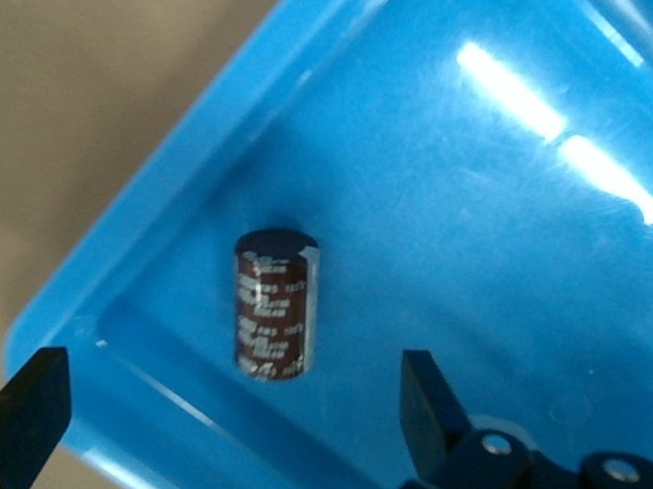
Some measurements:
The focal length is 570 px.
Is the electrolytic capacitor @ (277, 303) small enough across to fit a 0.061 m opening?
Yes.

